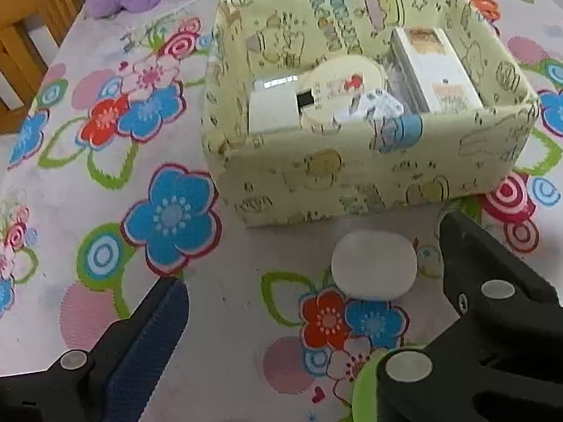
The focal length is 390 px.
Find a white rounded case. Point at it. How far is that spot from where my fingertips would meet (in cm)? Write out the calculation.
Where the fingertips would meet: pixel (324, 275), depth ≈ 13.1 cm
White rounded case: pixel (374, 264), depth ≈ 23.7 cm
Ahead = object depth - fingertip depth = 23.7 - 13.1 = 10.6 cm
Right of the fingertips ≈ 3.1 cm
Down from the fingertips ≈ 2.1 cm
Straight-line distance = √(ahead² + right² + down²) = √(10.6² + 3.1² + 2.1²) = 11.2 cm
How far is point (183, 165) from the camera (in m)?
0.304
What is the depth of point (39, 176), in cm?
30.5
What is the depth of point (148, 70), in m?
0.377
